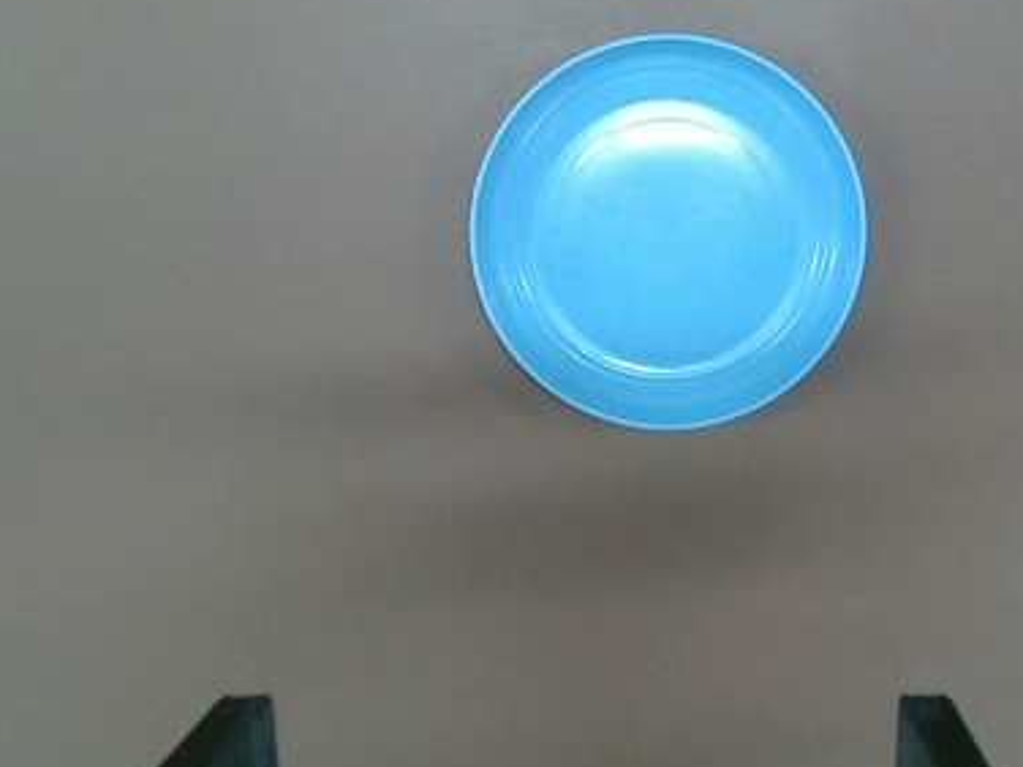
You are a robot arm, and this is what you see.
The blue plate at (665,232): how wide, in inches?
7.8 inches

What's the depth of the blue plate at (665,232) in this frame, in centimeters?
54.1 centimeters

